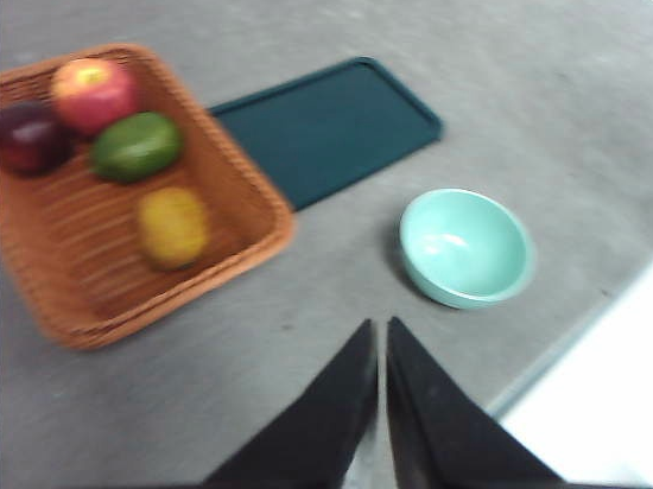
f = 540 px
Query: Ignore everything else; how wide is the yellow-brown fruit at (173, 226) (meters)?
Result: About 0.055 m.
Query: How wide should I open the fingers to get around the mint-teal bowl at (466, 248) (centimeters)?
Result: 12.0 cm or so.
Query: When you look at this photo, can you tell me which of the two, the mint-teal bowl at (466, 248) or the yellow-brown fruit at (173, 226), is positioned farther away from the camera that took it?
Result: I think the mint-teal bowl.
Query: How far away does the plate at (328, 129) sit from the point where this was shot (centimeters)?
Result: About 61.3 cm from the camera.
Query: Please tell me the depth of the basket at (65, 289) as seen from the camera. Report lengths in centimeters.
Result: The camera is 41.8 cm from the basket at (65, 289).
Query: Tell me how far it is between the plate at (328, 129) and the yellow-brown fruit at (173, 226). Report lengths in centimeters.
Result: Best guess: 23.1 cm.
